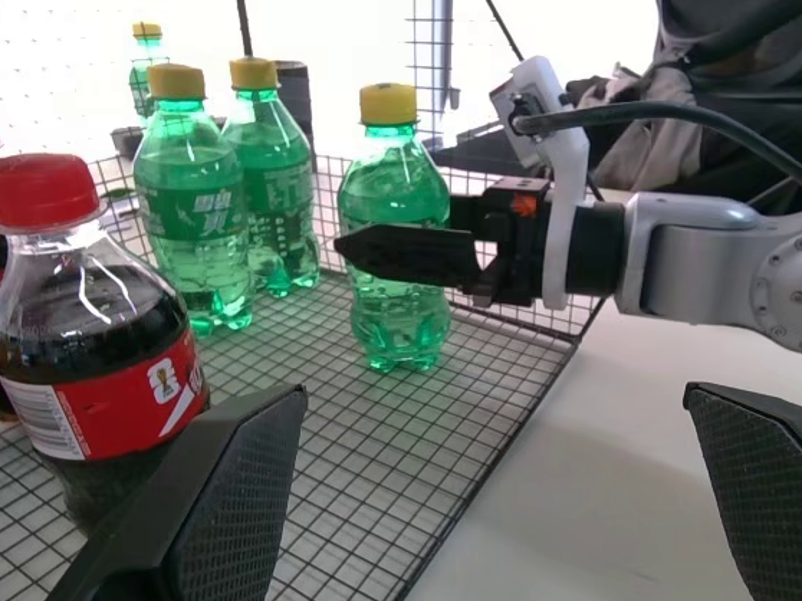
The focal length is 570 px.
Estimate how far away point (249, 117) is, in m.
0.368
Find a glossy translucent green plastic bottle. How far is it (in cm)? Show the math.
Location: (269, 144)
Edge pixels: (249, 57), (296, 288)
Span in the image = sqrt((296 - 249)^2 + (288 - 57)^2) = 236 px
Physical span ≈ 15.7 cm
Depth = focal length * physical span / span in the image = 570 * 15.7 / 236 = 37.9 cm
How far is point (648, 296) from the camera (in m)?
0.261
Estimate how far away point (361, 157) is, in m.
0.283
